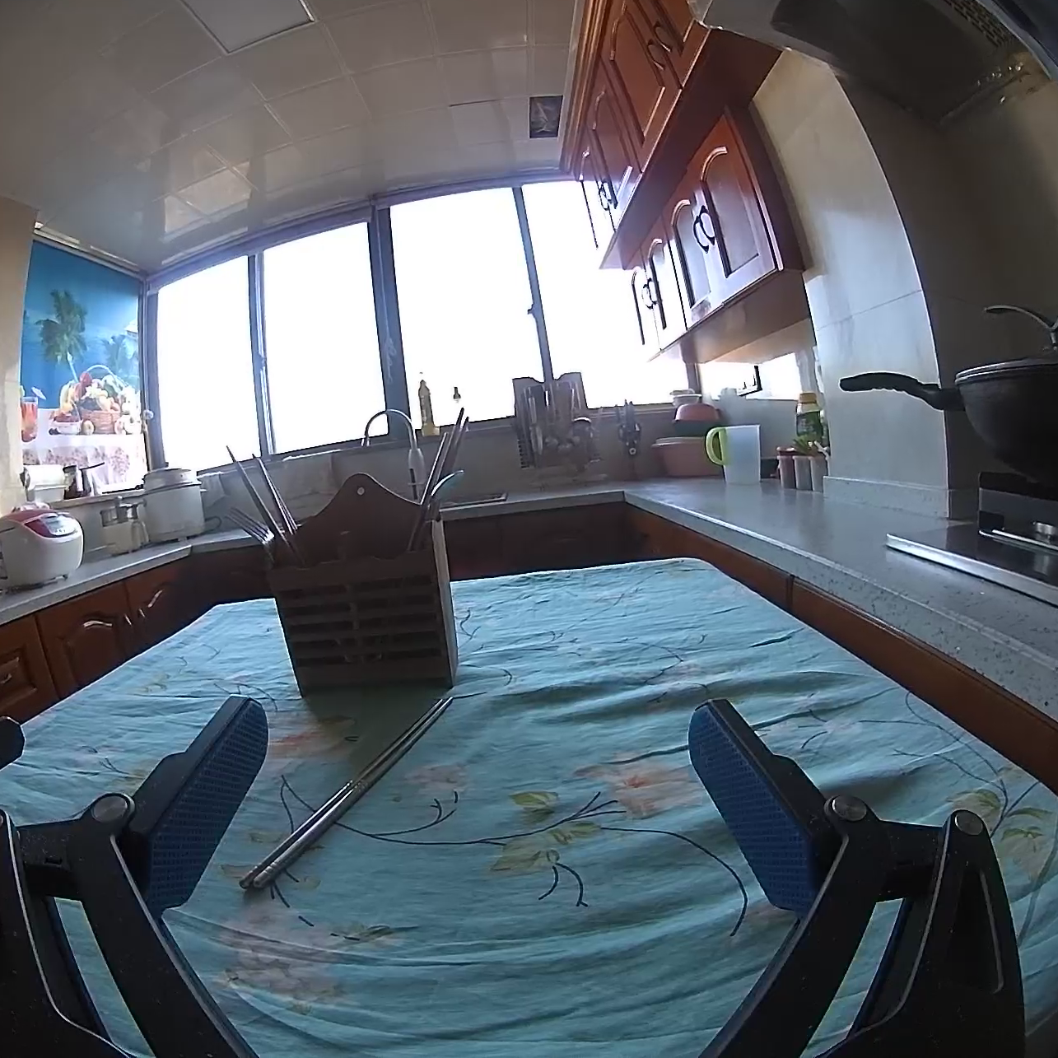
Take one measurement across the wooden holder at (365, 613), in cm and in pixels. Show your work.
True size ≈ 18.5 cm
Edge pixels: (347, 480), (371, 684)
Size in the image = √((371 − 347)² + (684 − 480)²) = 205 px
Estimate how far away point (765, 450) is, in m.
1.446
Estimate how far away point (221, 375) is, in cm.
216.1
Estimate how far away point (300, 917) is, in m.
0.170
